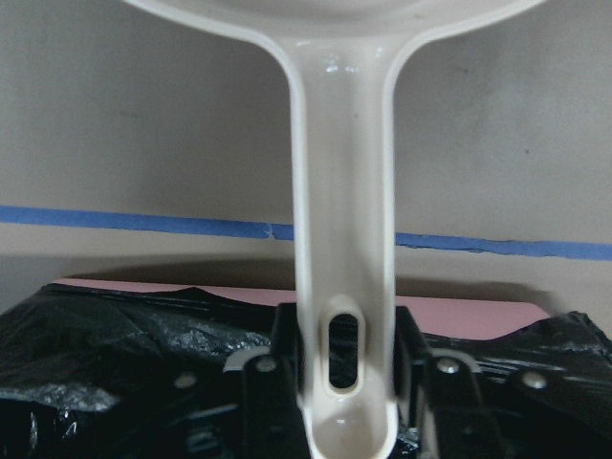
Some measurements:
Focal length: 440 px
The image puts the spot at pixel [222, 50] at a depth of 21.6cm.
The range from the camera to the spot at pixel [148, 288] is 24.2cm.
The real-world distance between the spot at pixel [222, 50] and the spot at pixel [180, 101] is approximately 3.3cm.
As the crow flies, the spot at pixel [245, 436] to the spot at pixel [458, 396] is 4.6cm.
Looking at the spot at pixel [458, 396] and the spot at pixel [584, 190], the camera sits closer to the spot at pixel [458, 396].
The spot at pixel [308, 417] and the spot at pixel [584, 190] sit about 20.1cm from each other.
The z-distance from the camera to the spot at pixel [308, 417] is 14.3cm.
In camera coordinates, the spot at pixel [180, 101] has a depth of 22.3cm.
